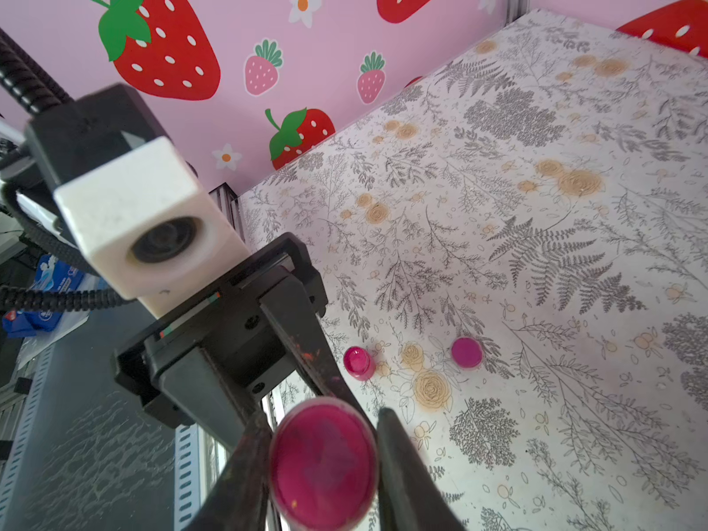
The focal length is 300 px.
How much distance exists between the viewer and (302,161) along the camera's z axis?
62.8 centimetres

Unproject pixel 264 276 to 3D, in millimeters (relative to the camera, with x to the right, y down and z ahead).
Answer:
(-43, 5, 137)

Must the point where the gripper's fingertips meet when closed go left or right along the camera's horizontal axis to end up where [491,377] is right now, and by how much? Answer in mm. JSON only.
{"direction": "right", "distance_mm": 154}

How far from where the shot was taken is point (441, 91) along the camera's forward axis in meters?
0.59

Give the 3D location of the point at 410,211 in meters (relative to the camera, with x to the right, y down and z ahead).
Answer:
(0.085, -0.080, 0.477)

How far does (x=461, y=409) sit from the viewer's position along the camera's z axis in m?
0.33

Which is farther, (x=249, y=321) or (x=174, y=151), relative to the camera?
(x=249, y=321)

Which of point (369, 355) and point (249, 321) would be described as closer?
point (249, 321)

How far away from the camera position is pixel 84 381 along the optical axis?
507mm

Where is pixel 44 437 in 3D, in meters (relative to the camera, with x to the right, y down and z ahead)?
(-0.550, 0.286, 0.472)

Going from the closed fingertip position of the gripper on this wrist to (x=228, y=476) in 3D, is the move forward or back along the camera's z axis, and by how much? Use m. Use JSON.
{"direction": "back", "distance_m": 0.029}

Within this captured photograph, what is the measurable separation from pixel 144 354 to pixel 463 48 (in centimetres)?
81.0

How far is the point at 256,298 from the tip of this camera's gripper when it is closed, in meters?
0.06

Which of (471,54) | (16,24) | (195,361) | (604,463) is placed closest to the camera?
(195,361)

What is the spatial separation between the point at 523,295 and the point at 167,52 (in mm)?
647

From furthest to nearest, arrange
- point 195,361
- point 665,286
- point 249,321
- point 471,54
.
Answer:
point 471,54 → point 665,286 → point 249,321 → point 195,361

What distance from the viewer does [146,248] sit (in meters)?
0.07

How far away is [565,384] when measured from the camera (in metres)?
0.32

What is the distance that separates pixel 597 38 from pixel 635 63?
0.295 ft

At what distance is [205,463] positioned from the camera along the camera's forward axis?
37.4 centimetres

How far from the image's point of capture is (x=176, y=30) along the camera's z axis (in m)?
0.46

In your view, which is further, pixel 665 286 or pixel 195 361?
pixel 665 286

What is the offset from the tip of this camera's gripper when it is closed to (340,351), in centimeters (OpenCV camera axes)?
(-1.0, 5.7, 30.3)

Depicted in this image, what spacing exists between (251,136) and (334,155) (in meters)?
0.20

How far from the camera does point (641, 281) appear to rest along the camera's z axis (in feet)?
1.12

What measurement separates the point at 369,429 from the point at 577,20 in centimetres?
77.2

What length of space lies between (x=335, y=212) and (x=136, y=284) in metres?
0.46
